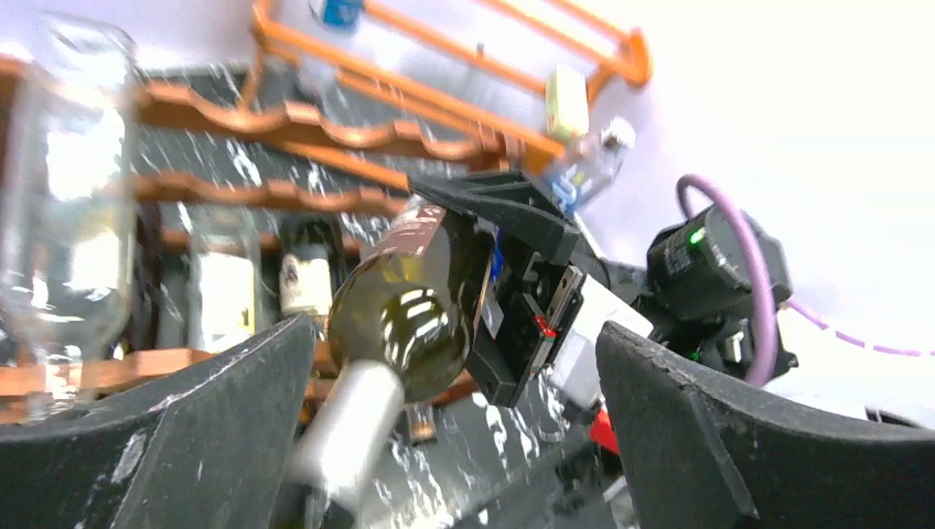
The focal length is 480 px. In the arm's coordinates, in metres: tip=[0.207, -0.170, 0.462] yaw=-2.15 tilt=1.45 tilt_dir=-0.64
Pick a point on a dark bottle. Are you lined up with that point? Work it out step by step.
Dark bottle: at (404, 319)
Going straight down, the gripper lands at: (388, 377)
Error right in the picture ≈ 0.005 m
Error up in the picture ≈ 0.027 m
Picture right, in the arm's axes = (cos(yaw), sin(yaw)) = (cos(-2.15), sin(-2.15)) = (-0.547, -0.837)
Picture up, in the arm's axes = (-sin(yaw), cos(yaw)) = (0.837, -0.547)
Move = error right · picture right + error up · picture up = 0.005 · (-0.547, -0.837) + 0.027 · (0.837, -0.547) = (0.020, -0.019) m
Target = tip + move = (0.207, -0.170) + (0.020, -0.019) = (0.227, -0.189) m
Distance to move = √(0.020² + (-0.019)²) = 0.028 m
Lined up (within 0.02 m)? 0.028 ≥ 0.02, so no
